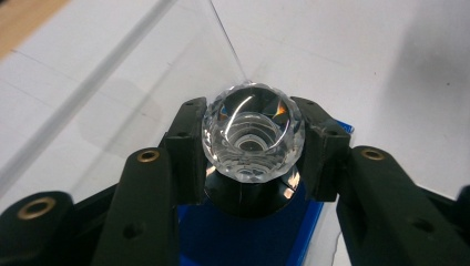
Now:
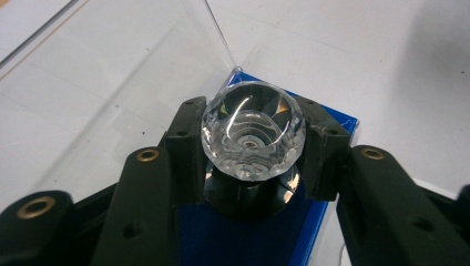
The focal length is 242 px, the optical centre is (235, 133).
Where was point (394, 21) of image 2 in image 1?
[388, 37]
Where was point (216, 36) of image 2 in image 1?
[228, 51]
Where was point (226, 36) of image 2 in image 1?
[237, 51]
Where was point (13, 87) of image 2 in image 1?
[54, 97]
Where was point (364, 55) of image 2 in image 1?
[360, 69]
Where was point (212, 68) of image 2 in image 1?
[225, 80]
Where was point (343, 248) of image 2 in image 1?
[339, 237]
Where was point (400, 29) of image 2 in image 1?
[394, 44]
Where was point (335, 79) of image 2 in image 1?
[334, 90]
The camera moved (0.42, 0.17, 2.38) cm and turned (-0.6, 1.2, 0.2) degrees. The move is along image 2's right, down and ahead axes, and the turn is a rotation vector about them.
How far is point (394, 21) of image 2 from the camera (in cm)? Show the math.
Same point in image 1: (388, 37)
Lens distortion: small
Corrected for the turn = (388, 37) rotated by (0.6, -1.2, -0.2) degrees = (381, 35)
Disparity in y = 35 − 21 = 14 px
Pixels from centre = 35 − 133 = -98 px
Depth = (focal length × move down − pixels from centre × move ahead) / disparity = (242 × 0.17 − (-98) × 2.38) / 14 = (41.14 − (-233.24)) / 14 = 274.38 / 14 = 19.6 cm
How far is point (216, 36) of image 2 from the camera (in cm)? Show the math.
Same point in image 1: (228, 51)
Lens distortion: small
Corrected for the turn = (228, 51) rotated by (0.6, -1.2, -0.2) degrees = (223, 48)
Disparity in y = 48 − 36 = 12 px
Pixels from centre = 48 − 133 = -85 px
Depth = (focal length × move down − pixels from centre × move ahead) / disparity = (242 × 0.17 − (-85) × 2.38) / 12 = (41.14 − (-202.3)) / 12 = 243.44 / 12 = 20.3 cm
